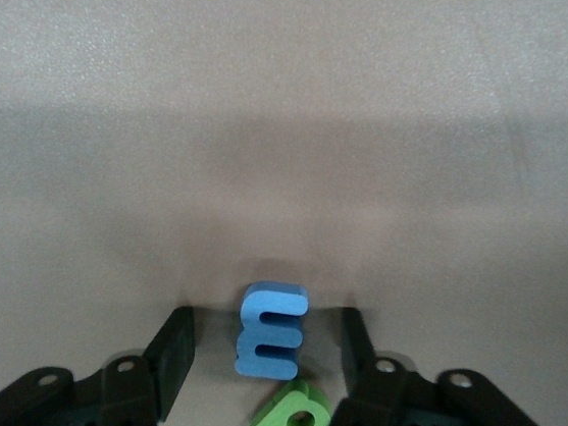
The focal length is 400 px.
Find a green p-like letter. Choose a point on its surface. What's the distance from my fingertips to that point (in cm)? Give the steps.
Where the fingertips would meet: pixel (267, 342), depth ≈ 16.4 cm
Green p-like letter: pixel (299, 410), depth ≈ 15.3 cm
Ahead = object depth - fingertip depth = 15.3 - 16.4 = -1.1 cm
Right of the fingertips ≈ 1.3 cm
Down from the fingertips ≈ 2.2 cm
Total distance = √(ahead² + right² + down²) = √((-1.1)² + 1.3² + 2.2²) = 2.8 cm
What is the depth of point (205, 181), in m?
0.14
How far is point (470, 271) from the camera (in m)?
0.15
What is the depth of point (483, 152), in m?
0.14
